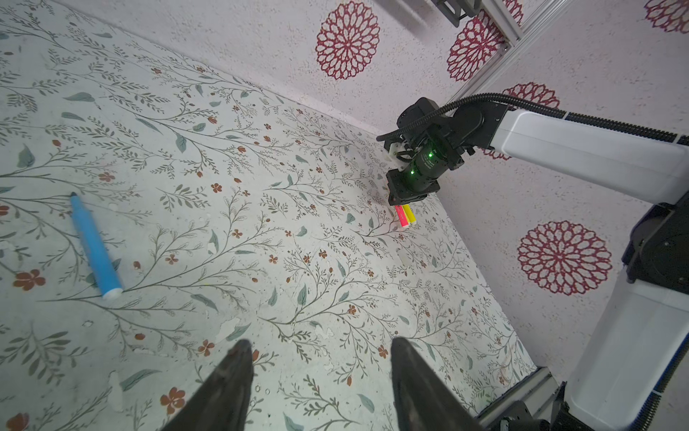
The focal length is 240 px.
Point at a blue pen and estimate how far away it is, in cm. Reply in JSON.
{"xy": [94, 247], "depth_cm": 24.4}
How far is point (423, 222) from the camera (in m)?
0.672
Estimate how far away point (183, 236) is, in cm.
30.9
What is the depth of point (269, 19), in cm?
53.7
